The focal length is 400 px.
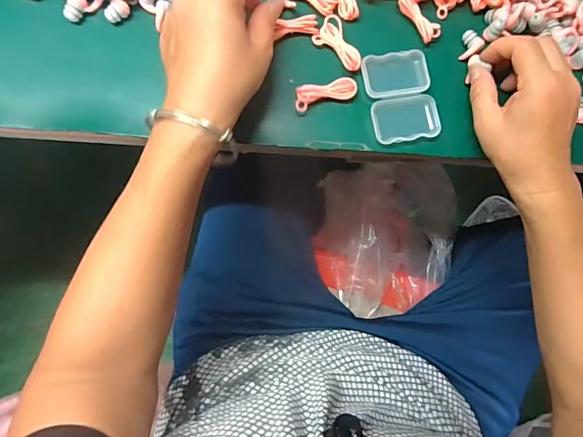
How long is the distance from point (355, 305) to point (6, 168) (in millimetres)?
926

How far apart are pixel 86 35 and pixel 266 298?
0.296 m

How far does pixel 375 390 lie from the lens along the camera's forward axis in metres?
0.346

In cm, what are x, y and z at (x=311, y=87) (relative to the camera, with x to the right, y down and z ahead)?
(1.7, -10.6, 32.3)

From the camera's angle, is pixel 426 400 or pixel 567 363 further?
pixel 426 400

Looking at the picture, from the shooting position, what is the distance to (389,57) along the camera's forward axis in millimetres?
331

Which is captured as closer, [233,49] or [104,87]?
[233,49]

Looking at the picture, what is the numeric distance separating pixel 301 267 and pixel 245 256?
0.069 meters

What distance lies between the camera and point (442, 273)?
573mm

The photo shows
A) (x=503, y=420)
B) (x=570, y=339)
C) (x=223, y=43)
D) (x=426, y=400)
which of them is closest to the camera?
(x=223, y=43)

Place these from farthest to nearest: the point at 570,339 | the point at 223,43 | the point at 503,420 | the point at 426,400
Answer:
1. the point at 503,420
2. the point at 426,400
3. the point at 570,339
4. the point at 223,43

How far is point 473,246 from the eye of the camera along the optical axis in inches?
22.44

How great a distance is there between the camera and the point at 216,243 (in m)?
0.467

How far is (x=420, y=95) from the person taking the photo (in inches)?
12.97

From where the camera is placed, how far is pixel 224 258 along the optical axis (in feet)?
1.505

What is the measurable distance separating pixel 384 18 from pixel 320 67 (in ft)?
0.245

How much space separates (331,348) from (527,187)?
0.223 m

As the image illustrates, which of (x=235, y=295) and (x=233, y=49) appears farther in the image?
(x=235, y=295)

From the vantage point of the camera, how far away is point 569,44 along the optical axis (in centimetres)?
32.7

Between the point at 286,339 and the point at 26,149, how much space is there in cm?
93.2

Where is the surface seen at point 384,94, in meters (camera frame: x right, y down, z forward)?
(0.078, -0.103, 0.328)

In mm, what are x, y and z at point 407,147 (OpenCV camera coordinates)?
(97, -59, 328)

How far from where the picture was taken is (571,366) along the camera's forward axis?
0.991 ft
